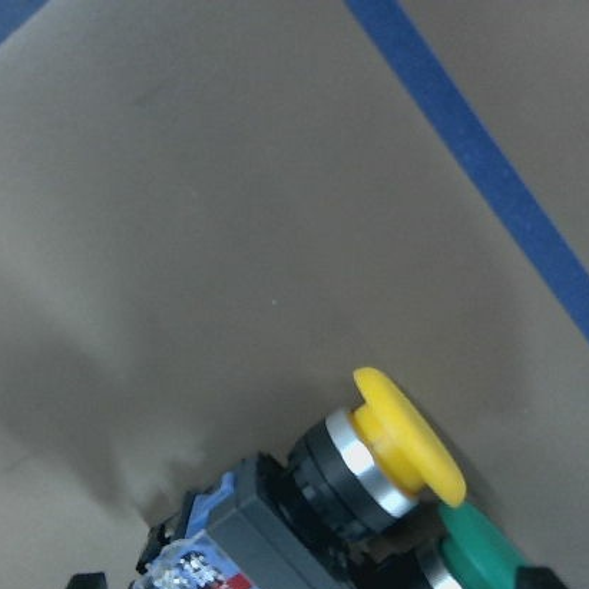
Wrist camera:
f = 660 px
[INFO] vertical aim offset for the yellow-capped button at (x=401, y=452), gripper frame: 1.3 inches up
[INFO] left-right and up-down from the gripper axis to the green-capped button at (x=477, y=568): 1.6 inches to the right, 0.2 inches up
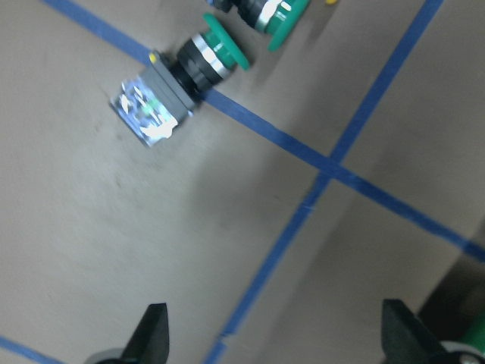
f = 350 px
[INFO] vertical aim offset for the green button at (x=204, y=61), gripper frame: 4.9 inches up
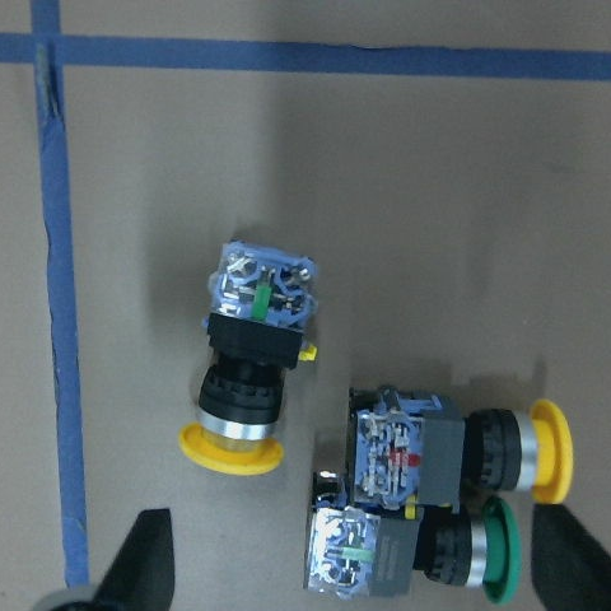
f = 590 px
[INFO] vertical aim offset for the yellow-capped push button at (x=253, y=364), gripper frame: 1.3 inches up
